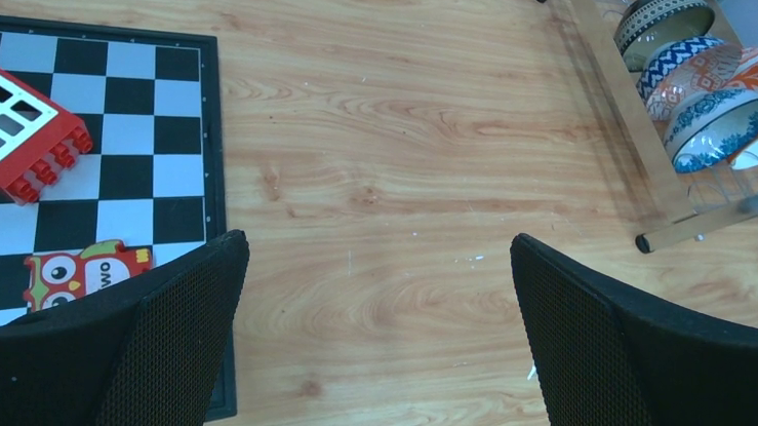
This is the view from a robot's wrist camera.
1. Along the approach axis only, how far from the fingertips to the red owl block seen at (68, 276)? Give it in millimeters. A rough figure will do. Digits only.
46
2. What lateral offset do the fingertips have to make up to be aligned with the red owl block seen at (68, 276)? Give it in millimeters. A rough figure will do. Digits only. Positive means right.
-195
